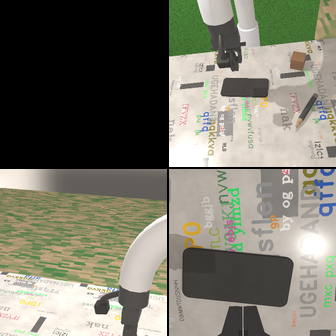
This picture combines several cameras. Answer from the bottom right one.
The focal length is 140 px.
Operator: Check whether the end effector's approach axis comes within 0.9 inches of the phone.
Robot: Yes.
Operator: Distance from the jaw tips to the phone along the approach axis? Use a full sentence.
Robot: The remaining forward travel before the fingers are even with the phone is 4.0 inches.
